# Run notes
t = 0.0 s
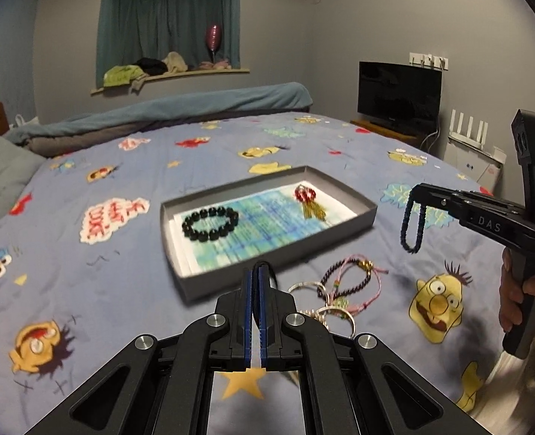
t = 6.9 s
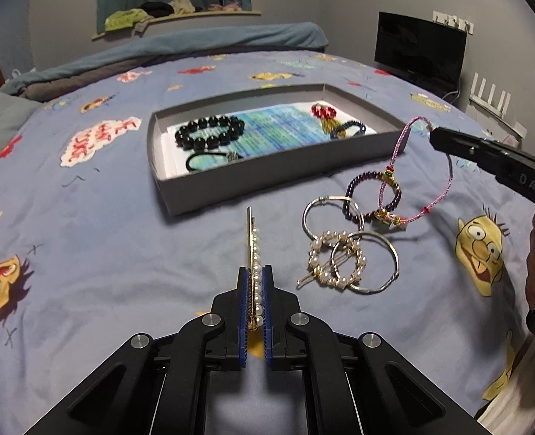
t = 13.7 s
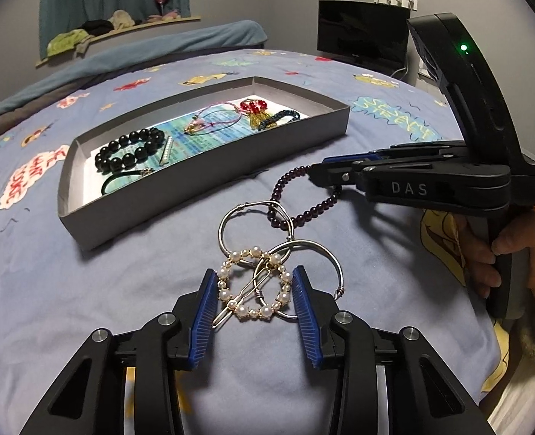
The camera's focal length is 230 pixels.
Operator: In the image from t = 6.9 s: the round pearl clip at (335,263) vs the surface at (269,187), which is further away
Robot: the surface at (269,187)
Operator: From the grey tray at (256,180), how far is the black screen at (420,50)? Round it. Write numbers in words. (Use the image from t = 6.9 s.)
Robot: one hundred sixty-six centimetres
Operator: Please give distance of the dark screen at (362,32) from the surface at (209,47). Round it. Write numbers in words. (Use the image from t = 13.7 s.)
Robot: one hundred centimetres
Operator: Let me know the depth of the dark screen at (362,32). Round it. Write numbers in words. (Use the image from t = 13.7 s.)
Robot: one hundred seven centimetres
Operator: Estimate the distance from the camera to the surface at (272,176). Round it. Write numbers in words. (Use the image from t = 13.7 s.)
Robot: nineteen centimetres
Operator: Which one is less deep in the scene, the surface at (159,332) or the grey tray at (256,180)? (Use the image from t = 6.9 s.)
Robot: the surface at (159,332)
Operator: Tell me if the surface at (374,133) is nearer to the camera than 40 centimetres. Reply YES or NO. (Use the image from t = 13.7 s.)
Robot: YES
